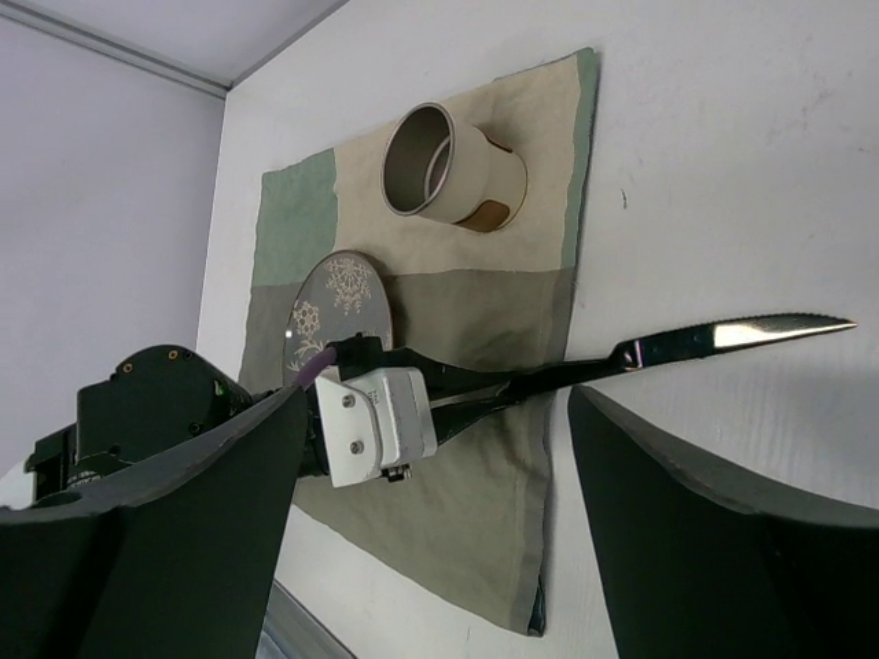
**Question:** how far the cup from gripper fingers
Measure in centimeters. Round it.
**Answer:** 23 centimeters

